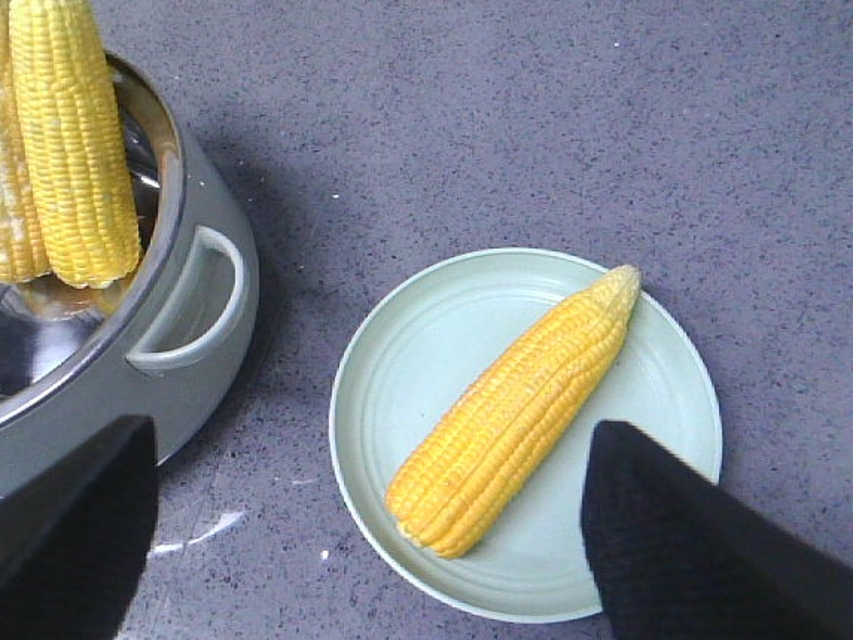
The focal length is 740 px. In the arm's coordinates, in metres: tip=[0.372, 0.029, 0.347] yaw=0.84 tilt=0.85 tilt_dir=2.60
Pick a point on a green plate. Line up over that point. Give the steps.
Green plate: at (392, 402)
Going straight down, the gripper lands at: (475, 593)
Gap right in the picture ≈ -0.041 m
Gap up in the picture ≈ 0.099 m
Picture right, in the arm's axes = (cos(yaw), sin(yaw)) = (cos(0.84), sin(0.84)) = (0.667, 0.745)
Picture up, in the arm's axes = (-sin(yaw), cos(yaw)) = (-0.745, 0.667)
Move = gap right × picture right + gap up × picture up = -0.041 × (0.667, 0.745) + 0.099 × (-0.745, 0.667) = (-0.101, 0.035) m
Target = tip + move = (0.372, 0.029) + (-0.101, 0.035) = (0.271, 0.064) m
Length of the move = √((-0.101)² + 0.035²) = 0.107 m
Lined up to begin with (within 0.02 m)? 0.107 ≥ 0.02, so no
